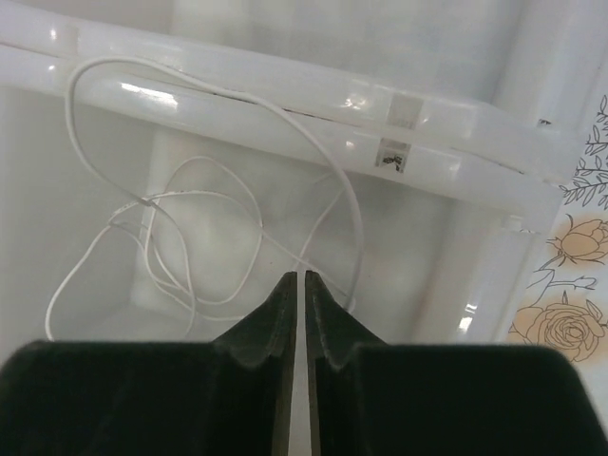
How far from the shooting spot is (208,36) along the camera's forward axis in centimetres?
16.6

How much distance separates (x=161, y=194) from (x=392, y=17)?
0.427 feet

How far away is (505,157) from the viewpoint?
0.292 feet

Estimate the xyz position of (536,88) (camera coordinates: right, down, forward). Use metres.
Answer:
(0.068, -0.042, 0.108)

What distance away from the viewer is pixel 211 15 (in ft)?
0.54

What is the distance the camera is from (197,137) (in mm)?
175

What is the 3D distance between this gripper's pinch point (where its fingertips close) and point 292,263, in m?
0.03

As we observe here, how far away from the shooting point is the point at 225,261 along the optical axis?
184 millimetres

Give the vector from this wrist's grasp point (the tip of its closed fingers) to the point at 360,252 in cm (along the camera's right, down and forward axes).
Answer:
(2.6, -1.0, 1.8)

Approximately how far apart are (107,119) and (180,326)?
0.11m

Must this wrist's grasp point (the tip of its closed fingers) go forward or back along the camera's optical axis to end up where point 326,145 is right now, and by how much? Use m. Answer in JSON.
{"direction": "back", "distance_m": 0.062}

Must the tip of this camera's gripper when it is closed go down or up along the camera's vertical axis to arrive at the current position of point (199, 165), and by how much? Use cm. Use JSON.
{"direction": "up", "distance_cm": 5.1}

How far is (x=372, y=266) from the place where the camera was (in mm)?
168

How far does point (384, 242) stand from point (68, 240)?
5.10 inches

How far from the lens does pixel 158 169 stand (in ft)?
0.60

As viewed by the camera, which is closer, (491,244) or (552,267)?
(491,244)

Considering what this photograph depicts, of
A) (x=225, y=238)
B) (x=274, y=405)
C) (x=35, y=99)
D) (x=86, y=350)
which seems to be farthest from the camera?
(x=225, y=238)

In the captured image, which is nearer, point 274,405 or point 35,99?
point 274,405

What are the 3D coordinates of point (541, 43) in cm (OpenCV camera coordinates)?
(7.2, -5.8, 11.3)

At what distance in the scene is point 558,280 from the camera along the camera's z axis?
0.15 metres

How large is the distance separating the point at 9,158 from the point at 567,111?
16.9 cm

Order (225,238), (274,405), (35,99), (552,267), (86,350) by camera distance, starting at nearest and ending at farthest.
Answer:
(86,350) → (274,405) → (35,99) → (552,267) → (225,238)

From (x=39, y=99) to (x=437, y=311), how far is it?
0.16m

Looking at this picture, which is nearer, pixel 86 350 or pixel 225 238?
pixel 86 350

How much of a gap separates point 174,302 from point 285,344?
0.440ft

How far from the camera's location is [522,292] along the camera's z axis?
0.414 ft

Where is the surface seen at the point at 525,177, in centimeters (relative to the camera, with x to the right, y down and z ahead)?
(5.8, -1.5, 9.8)
